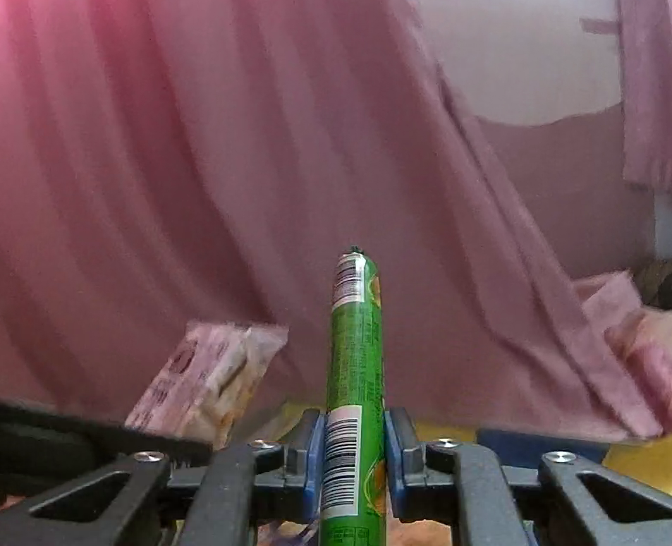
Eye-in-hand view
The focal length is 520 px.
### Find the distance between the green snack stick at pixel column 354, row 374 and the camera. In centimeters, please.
Around 14.1 centimeters

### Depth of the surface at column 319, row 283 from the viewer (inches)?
Around 21.3 inches

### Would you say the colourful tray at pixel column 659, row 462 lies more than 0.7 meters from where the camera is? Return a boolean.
False

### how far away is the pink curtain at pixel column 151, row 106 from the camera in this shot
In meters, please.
Around 0.514 meters

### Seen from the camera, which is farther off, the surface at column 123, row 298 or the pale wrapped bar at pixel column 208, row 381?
The surface at column 123, row 298

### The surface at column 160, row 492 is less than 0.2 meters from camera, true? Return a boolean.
True

